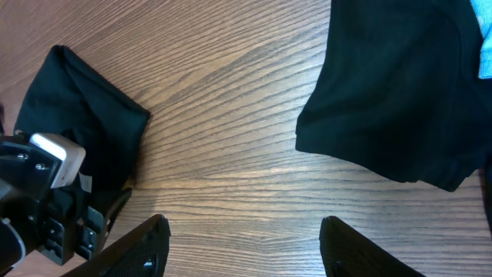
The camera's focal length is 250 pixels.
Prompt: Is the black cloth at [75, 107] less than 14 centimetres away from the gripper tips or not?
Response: no

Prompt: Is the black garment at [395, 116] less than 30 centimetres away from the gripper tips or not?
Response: yes

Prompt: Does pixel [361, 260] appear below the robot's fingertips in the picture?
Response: yes

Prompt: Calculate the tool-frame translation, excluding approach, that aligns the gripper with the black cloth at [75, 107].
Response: left by 23.8 centimetres, down by 3.4 centimetres

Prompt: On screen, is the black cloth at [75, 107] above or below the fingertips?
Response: above

